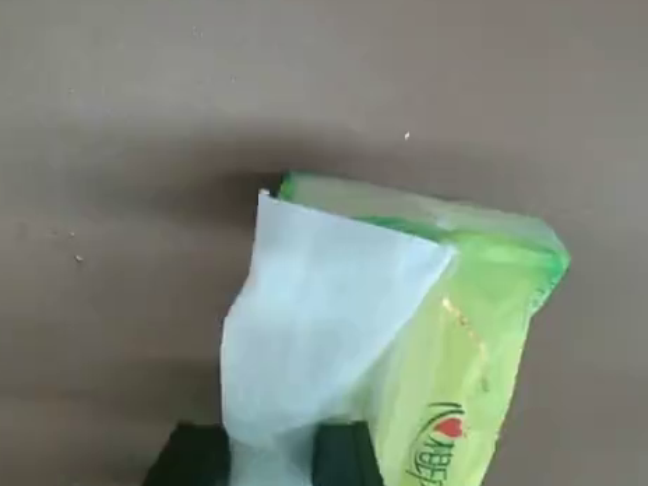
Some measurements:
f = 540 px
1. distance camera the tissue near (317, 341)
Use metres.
0.143 m
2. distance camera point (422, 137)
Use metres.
0.213 m
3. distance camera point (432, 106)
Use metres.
0.212 m
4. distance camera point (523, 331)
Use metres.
0.170 m
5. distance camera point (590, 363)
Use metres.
0.241 m
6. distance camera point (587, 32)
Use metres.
0.214 m
